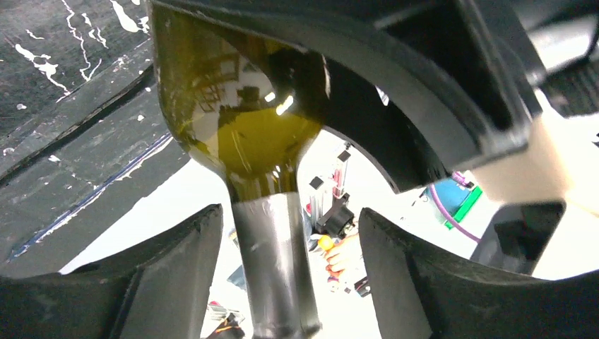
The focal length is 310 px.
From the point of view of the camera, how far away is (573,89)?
0.11 m

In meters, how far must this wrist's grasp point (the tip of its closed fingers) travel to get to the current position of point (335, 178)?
0.76

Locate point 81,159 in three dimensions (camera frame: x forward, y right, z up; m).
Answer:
(0.272, -0.191, 0.011)

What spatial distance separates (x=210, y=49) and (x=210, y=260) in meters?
0.08

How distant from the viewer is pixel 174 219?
43.3 cm

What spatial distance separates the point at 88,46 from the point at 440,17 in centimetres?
24.2

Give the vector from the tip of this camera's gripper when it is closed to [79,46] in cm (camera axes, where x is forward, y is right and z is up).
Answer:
(6.4, -15.0, 10.7)

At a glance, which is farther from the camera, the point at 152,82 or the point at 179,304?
the point at 152,82

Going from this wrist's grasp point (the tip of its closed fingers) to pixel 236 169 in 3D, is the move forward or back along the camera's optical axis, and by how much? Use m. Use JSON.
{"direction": "back", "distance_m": 0.040}

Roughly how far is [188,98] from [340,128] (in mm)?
86

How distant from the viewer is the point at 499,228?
11.8 cm

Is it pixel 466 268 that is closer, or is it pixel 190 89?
pixel 466 268

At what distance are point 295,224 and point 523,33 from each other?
92mm

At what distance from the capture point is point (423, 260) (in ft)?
0.25

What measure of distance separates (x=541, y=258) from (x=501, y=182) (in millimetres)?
25

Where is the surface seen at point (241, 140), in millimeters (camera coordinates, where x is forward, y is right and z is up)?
(106, -18, 11)

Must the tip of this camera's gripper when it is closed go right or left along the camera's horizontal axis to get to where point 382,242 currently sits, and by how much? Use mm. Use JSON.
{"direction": "right", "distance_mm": 32}

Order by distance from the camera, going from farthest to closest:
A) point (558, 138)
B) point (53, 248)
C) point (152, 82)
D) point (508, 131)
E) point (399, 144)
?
1. point (53, 248)
2. point (152, 82)
3. point (399, 144)
4. point (558, 138)
5. point (508, 131)

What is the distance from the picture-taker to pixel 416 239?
9.8cm

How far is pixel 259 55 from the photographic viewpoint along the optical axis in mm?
101

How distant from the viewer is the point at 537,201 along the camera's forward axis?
0.09 meters

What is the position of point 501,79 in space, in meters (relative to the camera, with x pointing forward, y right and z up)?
(0.060, 0.042, 0.019)

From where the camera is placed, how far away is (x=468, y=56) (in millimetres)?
65

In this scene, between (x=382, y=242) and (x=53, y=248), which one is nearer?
(x=382, y=242)

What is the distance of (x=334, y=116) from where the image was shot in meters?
0.17

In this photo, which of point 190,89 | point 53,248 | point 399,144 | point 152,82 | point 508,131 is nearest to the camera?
point 508,131
